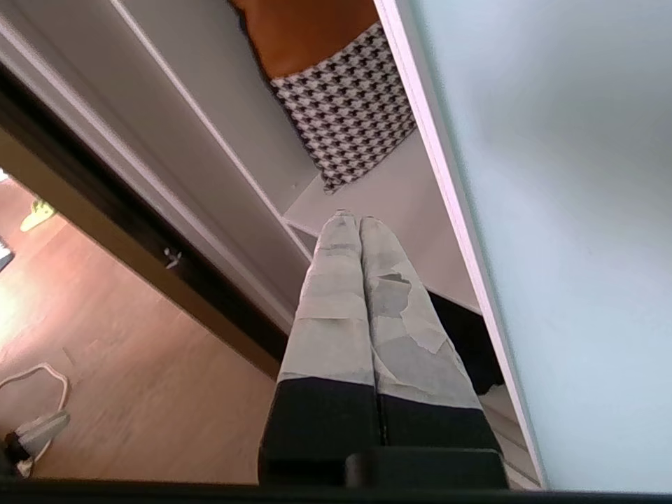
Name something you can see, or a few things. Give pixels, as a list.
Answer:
- power strip (43,431)

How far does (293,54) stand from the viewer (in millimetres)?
595

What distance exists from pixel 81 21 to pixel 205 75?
0.16 metres

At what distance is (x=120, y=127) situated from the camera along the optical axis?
0.57 meters

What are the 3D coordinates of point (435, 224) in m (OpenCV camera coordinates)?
(0.140, -0.039, 0.646)

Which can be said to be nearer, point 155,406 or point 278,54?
point 278,54

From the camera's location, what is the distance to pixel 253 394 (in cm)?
124.4

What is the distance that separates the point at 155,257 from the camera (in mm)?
838

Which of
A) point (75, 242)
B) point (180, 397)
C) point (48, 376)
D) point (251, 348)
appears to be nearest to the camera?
point (251, 348)

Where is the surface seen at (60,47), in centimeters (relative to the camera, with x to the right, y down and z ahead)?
(-32.4, -24.1, 50.8)

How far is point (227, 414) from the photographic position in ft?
4.04

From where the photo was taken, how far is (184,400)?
1.31m

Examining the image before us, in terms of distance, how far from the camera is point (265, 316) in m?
1.00

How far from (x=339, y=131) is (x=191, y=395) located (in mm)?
981

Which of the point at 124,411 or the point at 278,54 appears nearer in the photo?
the point at 278,54

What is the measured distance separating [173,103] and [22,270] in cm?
208.0

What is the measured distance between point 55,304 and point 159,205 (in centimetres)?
153.2

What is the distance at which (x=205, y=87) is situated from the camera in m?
0.62
